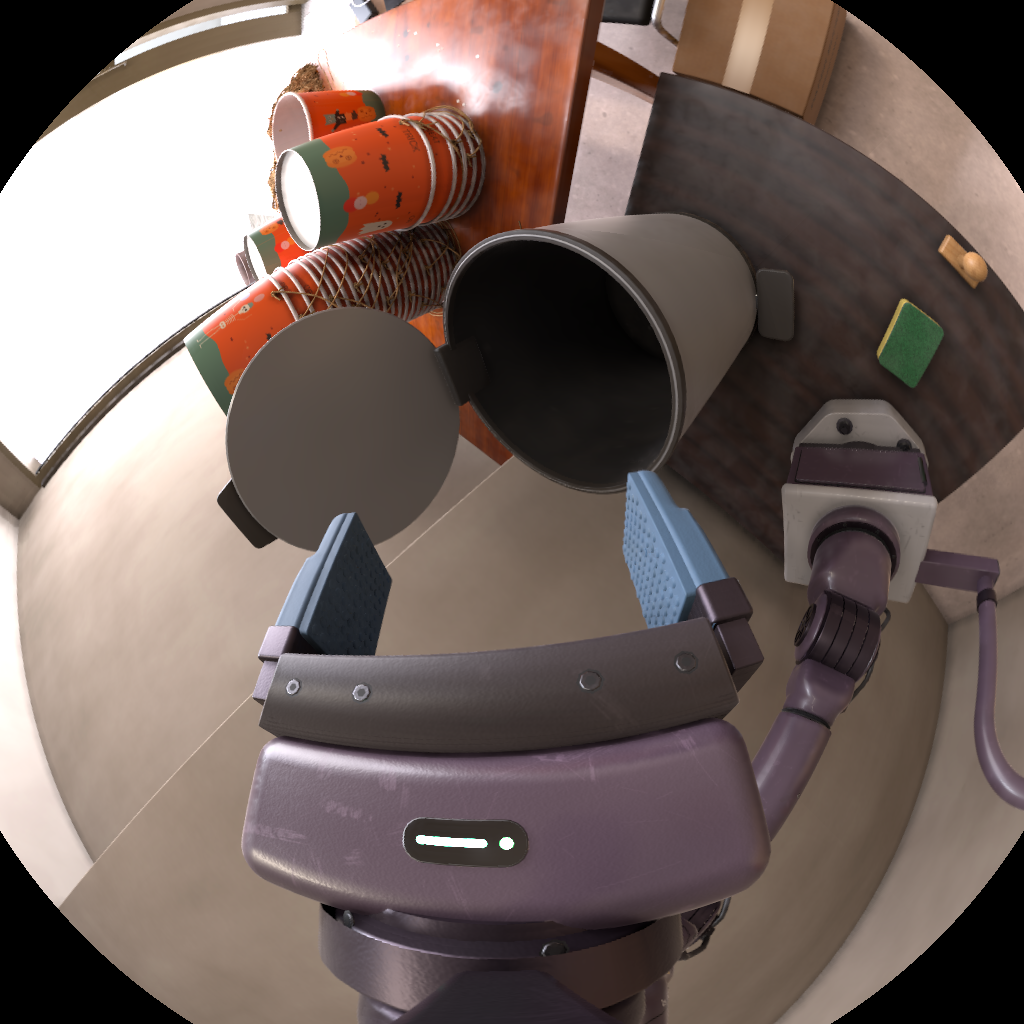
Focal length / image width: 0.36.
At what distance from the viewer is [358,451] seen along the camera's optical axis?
331 millimetres

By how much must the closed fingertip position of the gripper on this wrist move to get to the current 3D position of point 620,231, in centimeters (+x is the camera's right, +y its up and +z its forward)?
(8.9, 22.2, 8.1)

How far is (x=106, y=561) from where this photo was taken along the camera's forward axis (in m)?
0.716

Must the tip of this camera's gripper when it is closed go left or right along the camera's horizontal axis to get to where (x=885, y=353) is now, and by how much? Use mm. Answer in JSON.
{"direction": "right", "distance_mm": 459}

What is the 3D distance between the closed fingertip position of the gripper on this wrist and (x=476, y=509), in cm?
48.5

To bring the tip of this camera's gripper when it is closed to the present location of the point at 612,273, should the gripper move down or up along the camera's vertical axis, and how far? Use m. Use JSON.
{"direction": "up", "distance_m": 0.152}

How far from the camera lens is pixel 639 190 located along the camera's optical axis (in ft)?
1.152

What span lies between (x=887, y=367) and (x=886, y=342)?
3.2 cm

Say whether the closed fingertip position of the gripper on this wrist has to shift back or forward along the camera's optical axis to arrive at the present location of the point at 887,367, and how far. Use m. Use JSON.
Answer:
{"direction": "forward", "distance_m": 0.117}

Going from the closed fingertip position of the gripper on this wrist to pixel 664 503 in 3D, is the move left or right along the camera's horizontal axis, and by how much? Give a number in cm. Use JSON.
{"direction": "right", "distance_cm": 5.0}

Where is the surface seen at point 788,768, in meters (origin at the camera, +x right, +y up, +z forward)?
(0.224, -0.208, 0.180)

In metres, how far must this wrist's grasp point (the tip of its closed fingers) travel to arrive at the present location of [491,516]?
0.478

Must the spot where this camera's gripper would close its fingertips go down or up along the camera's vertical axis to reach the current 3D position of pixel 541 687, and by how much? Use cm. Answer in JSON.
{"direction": "down", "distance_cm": 2.3}

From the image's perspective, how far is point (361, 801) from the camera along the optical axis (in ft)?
0.140

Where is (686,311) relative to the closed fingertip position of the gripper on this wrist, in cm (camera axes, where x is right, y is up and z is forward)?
(12.8, 14.8, 7.6)

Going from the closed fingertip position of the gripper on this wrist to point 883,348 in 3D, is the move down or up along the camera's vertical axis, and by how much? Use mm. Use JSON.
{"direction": "up", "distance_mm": 207}

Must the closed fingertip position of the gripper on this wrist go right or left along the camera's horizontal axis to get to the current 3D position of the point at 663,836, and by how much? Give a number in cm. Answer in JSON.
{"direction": "right", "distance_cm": 2.7}

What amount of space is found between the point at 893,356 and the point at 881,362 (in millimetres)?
20

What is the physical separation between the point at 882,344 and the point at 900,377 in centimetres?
4.7

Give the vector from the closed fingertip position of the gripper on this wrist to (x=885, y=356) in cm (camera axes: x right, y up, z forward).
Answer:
(46.1, 19.7, 11.2)
